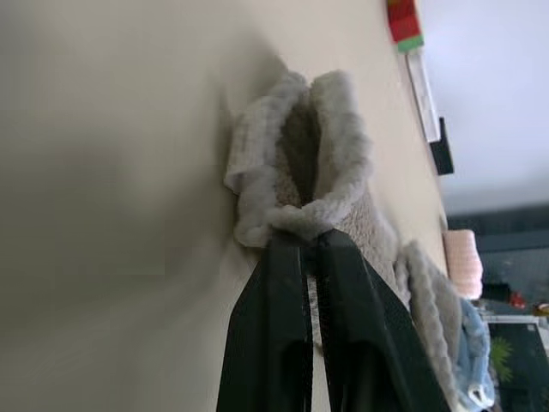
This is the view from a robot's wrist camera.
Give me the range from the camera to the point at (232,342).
6.3 cm.
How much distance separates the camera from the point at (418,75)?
62.7 cm.
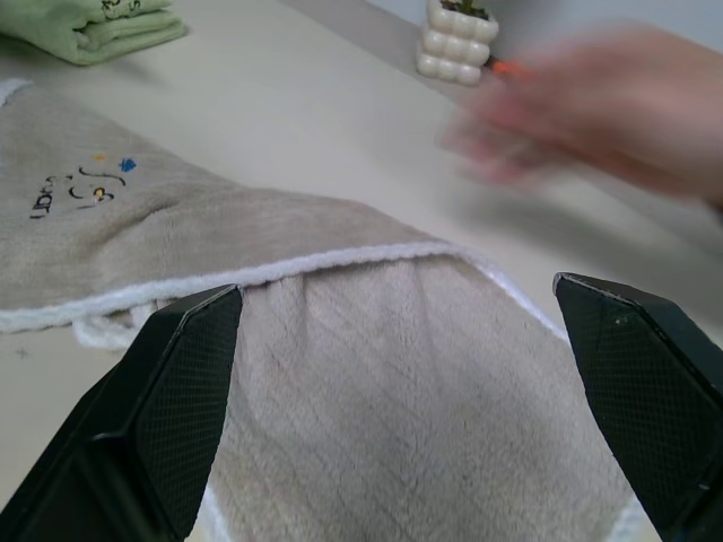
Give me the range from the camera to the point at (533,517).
18.7 cm.
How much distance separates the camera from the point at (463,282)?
28.8 cm.
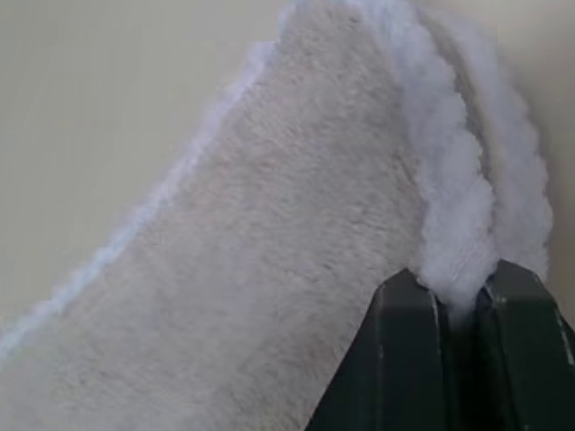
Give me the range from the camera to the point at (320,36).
13.7 cm.
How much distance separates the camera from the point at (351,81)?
12.9 cm.
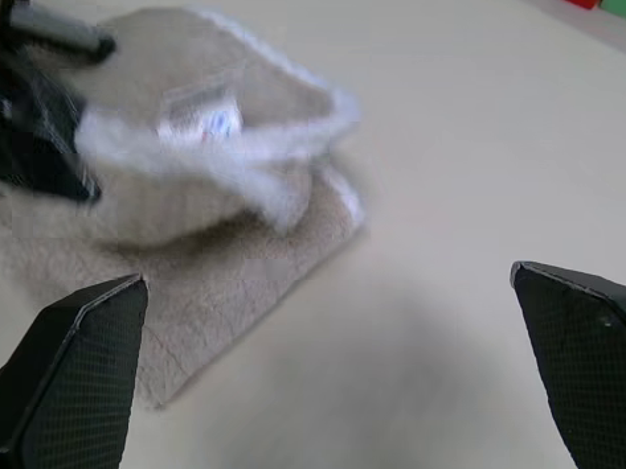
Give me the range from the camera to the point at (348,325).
20.9 cm.
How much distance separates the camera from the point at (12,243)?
20.4 cm.
